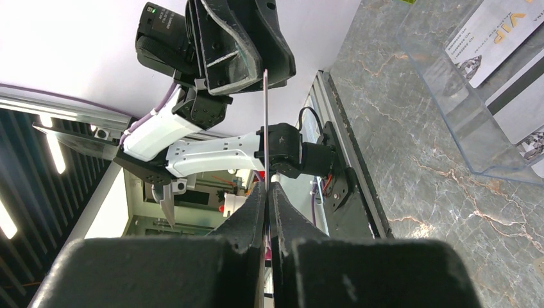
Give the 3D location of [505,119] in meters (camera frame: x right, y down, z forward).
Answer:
(0.196, -0.030, 0.229)

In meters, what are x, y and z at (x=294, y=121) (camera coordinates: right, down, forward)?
(0.075, -0.105, 0.867)

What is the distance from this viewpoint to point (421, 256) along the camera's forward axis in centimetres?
3.2

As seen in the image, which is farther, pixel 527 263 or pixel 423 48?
pixel 423 48

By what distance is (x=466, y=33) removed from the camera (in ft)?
0.928

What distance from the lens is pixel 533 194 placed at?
0.667ft

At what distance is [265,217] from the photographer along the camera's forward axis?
97 millimetres

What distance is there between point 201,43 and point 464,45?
0.264 meters

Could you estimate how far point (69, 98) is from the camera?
789mm

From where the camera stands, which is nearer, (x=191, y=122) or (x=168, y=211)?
(x=191, y=122)

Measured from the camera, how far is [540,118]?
203 millimetres

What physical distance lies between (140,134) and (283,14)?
0.416m

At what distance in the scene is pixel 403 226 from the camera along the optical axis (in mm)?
331

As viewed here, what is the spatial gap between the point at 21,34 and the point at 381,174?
84.9 centimetres

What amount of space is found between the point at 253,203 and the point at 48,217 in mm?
4330

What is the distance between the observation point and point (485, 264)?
0.748 ft

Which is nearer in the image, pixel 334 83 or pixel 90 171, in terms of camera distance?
pixel 334 83

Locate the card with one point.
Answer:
[265, 122]
